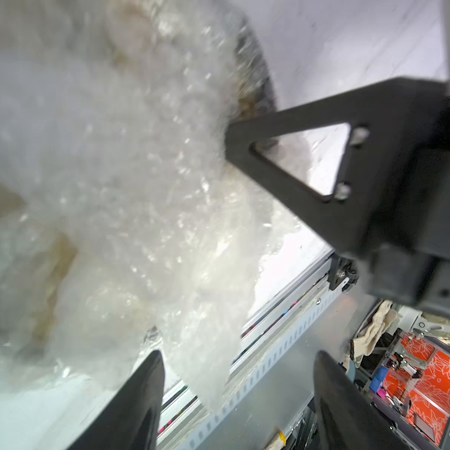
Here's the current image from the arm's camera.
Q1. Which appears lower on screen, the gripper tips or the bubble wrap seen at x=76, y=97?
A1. the gripper tips

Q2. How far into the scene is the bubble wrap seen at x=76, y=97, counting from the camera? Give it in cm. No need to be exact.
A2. approx. 8 cm

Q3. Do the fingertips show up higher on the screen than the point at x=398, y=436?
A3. yes

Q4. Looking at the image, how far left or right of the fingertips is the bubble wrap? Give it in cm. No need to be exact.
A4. left 5 cm

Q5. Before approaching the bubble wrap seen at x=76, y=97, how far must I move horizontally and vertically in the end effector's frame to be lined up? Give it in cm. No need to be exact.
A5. left 5 cm; up 8 cm

